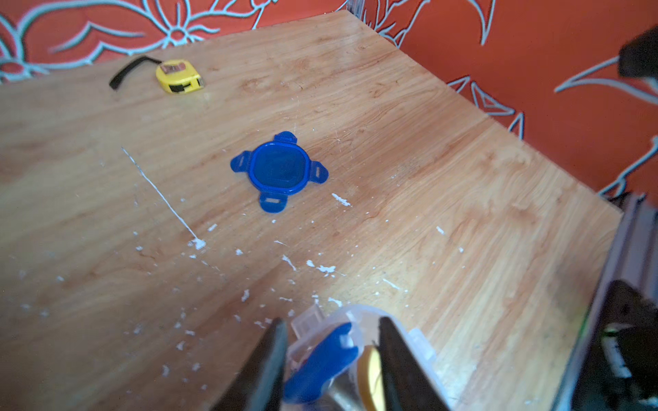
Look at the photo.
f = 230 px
**How far do you reckon the point at (x=429, y=322) is from the point at (x=281, y=176), in mm? Answer in JSON.**
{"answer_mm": 239}

**I want the one farther from the camera, the point at (x=563, y=50) or the point at (x=540, y=272). Answer in JSON.**
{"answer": "point at (x=563, y=50)"}

**Roughly how far is the point at (x=540, y=272) from the point at (x=272, y=318) in the actual scene, in mm? Answer in JSON.**
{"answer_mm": 341}

**distance camera the point at (x=411, y=192)
(Unit: mm) Answer in JSON.**
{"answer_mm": 338}

**what is distance between the point at (x=411, y=192) and the point at (x=563, y=50)
(Unit: mm) Answer in JSON.**
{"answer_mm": 379}

**Tell which is farther away: the point at (x=429, y=322) or the point at (x=170, y=66). Answer in JSON.**
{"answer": "point at (x=170, y=66)"}

**how about the point at (x=281, y=176), is it farther than 480 mm from the camera
Answer in JSON.**
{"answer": false}

